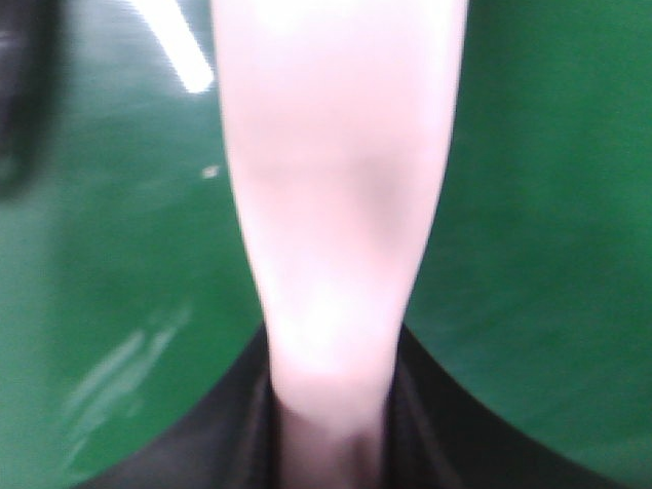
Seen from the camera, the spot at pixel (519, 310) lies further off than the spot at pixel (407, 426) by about 4.2 inches.
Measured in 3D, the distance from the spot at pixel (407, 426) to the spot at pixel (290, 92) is 2.4 inches.
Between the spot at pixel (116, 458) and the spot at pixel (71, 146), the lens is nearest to the spot at pixel (71, 146).
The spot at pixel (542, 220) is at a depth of 7.4 inches.
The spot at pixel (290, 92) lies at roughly 3.3 inches from the camera.
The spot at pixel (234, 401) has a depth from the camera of 3.3 inches.
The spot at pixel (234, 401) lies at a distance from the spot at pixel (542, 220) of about 5.7 inches.
